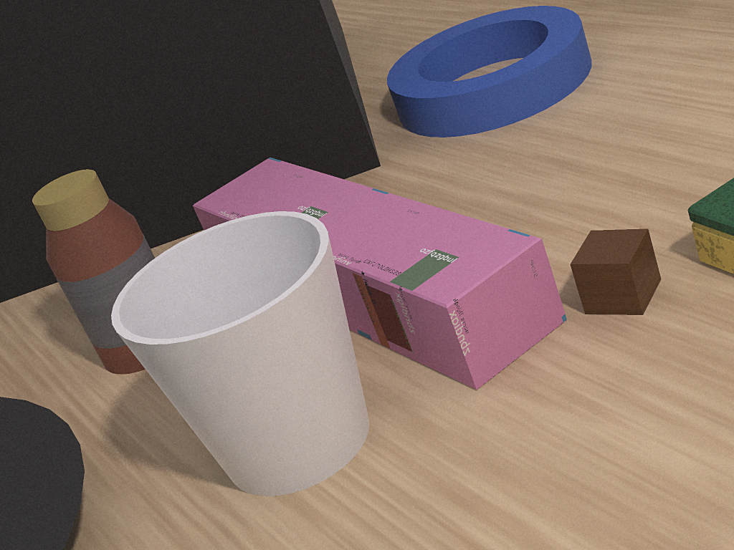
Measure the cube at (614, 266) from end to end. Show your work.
True size ≈ 3.3 cm
Edges: (614, 230), (616, 314)
Apparent size = √((616 - 614)² + (314 - 230)²) = 84 px
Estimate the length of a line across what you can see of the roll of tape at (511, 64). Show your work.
True size ≈ 10.9 cm
Edges: (394, 104), (585, 40)
Apparent size = √((585 - 394)² + (104 - 40)²) = 201 px
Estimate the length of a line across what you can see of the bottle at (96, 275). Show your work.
True size ≈ 4.2 cm
Edges: (64, 292), (149, 248)
Apparent size = √((149 - 64)² + (292 - 248)²) = 96 px
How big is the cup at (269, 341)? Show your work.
True size ≈ 10.2 cm
Edges: (189, 238), (356, 453)
Apparent size = √((356 - 189)² + (453 - 238)²) = 272 px
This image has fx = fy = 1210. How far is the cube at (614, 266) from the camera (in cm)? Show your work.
Distance from the camera = focal length · true size / apparent size = 1210 · 3.3 / 84 = 47.5 cm
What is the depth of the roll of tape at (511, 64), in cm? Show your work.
Distance from the camera = focal length · true size / apparent size = 1210 · 10.9 / 201 = 65.6 cm
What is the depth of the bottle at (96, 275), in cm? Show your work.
Distance from the camera = focal length · true size / apparent size = 1210 · 4.2 / 96 = 52.9 cm
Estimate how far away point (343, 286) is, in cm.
49.8
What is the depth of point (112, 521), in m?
0.460
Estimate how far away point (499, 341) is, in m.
0.453
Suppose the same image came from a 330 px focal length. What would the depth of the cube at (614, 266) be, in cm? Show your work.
Distance from the camera = focal length · true size / apparent size = 330 · 3.3 / 84 = 13.0 cm
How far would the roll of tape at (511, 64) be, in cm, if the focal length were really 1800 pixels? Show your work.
Distance from the camera = focal length · true size / apparent size = 1800 · 10.9 / 201 = 97.6 cm
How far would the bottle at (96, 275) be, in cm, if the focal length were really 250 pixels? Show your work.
Distance from the camera = focal length · true size / apparent size = 250 · 4.2 / 96 = 10.9 cm
